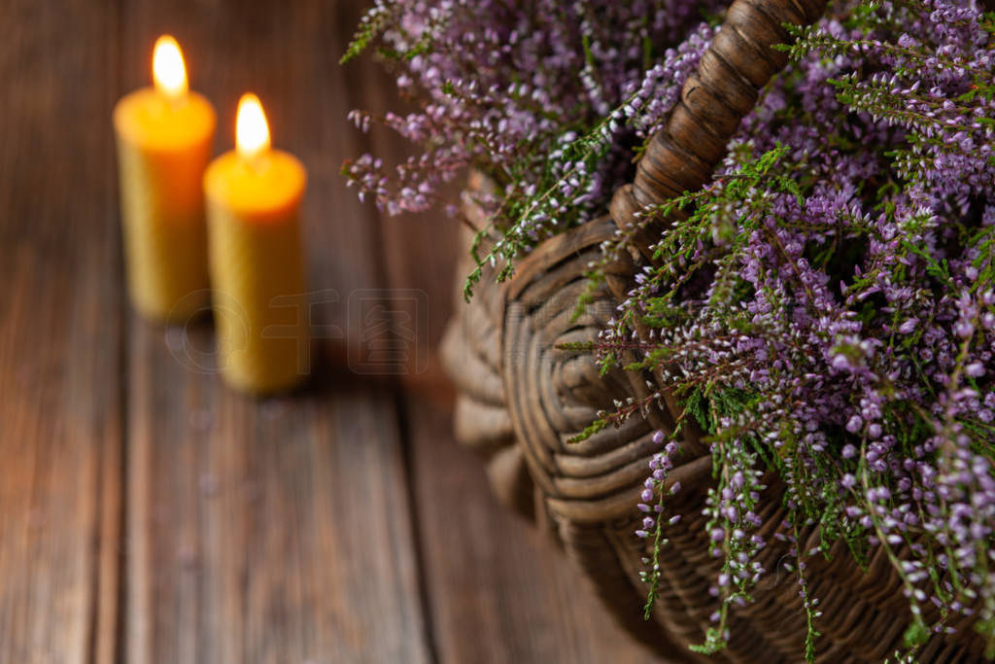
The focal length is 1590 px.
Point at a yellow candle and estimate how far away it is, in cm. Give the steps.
Pixel: (257, 259)
Opposite edges: (249, 94), (263, 390)
Size in the image = sqrt((263 - 249)^2 + (390 - 94)^2) = 296 px
Actual size: about 11.0 cm
Distance from the camera = focal length * actual size / size in the image = 1590 * 11.0 / 296 = 59.1 cm
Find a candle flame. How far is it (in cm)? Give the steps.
Pixel: (251, 127)
Opposite edges: (249, 93), (253, 157)
Size in the image = sqrt((253 - 249)^2 + (157 - 93)^2) = 64 px
Actual size: about 2.3 cm
Distance from the camera = focal length * actual size / size in the image = 1590 * 2.3 / 64 = 57.1 cm
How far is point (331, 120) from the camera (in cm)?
68.5
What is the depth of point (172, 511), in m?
0.589
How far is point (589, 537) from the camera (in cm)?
47.8
